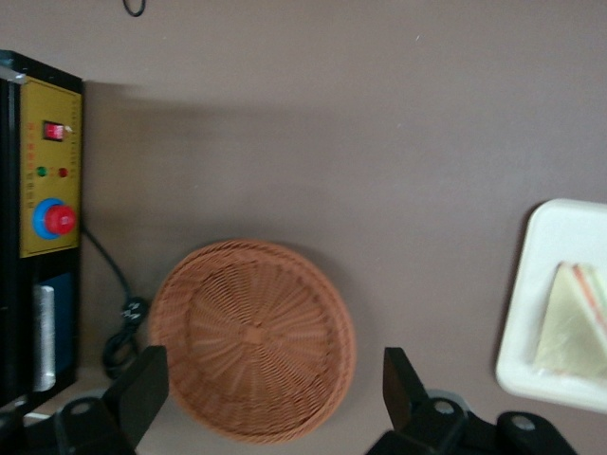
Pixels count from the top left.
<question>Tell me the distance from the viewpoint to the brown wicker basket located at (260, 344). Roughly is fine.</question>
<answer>21 in</answer>
